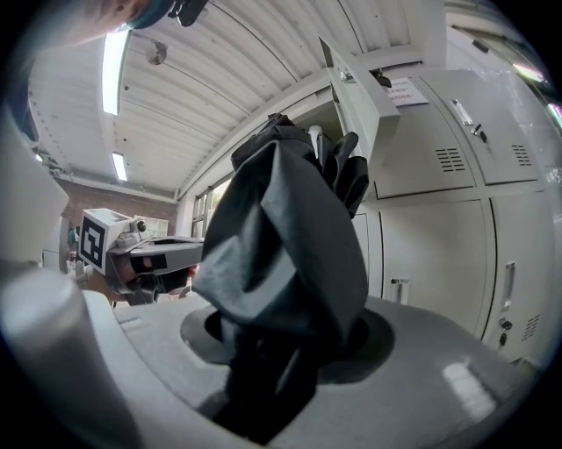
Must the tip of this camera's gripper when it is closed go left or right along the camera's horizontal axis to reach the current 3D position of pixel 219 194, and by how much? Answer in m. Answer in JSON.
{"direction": "left", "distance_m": 1.263}

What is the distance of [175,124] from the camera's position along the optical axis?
1.323 metres

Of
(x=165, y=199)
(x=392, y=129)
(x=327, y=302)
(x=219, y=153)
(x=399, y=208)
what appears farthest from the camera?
(x=165, y=199)

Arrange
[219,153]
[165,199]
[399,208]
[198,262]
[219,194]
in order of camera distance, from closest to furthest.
[198,262] → [399,208] → [219,153] → [219,194] → [165,199]

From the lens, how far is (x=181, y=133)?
151.1cm

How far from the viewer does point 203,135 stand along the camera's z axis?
65.16 inches

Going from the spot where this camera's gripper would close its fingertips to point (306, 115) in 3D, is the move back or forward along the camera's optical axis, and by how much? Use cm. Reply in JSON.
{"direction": "forward", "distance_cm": 33.5}

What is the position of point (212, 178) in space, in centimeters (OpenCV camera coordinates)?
(-142.1, -88.3, 242.2)

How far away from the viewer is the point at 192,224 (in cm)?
307.3

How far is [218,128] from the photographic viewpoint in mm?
1587

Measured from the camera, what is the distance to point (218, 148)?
6.038ft

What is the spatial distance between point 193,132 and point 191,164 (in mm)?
938

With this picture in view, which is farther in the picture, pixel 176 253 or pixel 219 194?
pixel 219 194

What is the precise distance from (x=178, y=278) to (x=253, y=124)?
1.776 meters

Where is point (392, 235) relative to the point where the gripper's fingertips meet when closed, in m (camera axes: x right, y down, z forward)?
(0.236, -0.025, 0.121)

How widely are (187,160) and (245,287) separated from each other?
3057 mm

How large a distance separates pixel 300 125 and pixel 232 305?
0.632 metres

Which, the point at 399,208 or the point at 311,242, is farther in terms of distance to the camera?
the point at 399,208

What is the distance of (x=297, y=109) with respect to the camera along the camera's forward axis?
1.067 metres

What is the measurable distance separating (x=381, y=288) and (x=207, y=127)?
238.9cm

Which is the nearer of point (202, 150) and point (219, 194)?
point (202, 150)

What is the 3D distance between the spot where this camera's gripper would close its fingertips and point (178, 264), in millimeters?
120

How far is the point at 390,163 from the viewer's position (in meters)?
0.249

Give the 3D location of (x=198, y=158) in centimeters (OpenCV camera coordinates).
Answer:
(-161.3, -123.4, 216.7)

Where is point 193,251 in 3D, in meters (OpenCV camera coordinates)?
(-0.112, 0.037, 0.147)

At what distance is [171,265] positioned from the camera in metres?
0.123

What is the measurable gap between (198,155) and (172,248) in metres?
2.745
